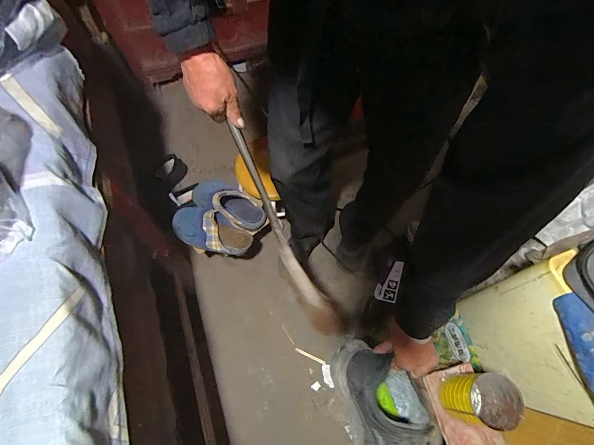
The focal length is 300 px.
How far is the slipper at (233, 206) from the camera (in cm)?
98.2
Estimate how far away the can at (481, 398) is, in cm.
63.1
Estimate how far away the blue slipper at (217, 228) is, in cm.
96.0
